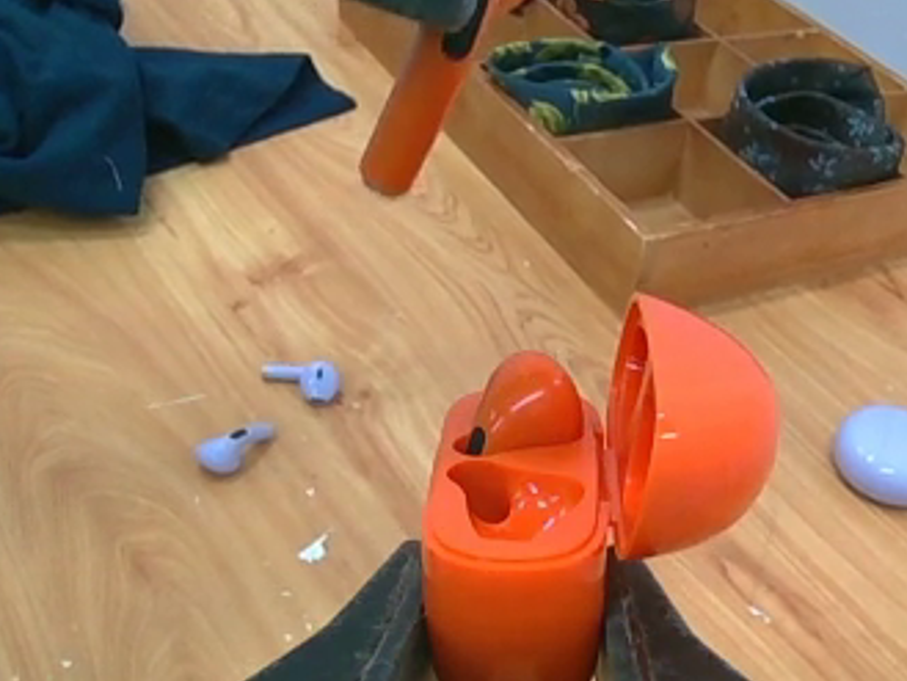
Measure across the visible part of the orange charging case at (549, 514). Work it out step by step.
True span: about 4.9 cm
Edges: (431, 646), (717, 328)
Apparent span = sqrt((717 - 431)^2 + (646 - 328)^2) = 428 px
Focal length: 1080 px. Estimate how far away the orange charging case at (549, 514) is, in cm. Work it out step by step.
Distance = focal length * true span / apparent span = 1080 * 4.9 / 428 = 12.4 cm
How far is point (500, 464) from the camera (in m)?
0.127
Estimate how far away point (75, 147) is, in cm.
47.3
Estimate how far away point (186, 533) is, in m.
0.373
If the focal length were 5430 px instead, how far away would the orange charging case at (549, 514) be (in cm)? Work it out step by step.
Distance = focal length * true span / apparent span = 5430 * 4.9 / 428 = 62.2 cm
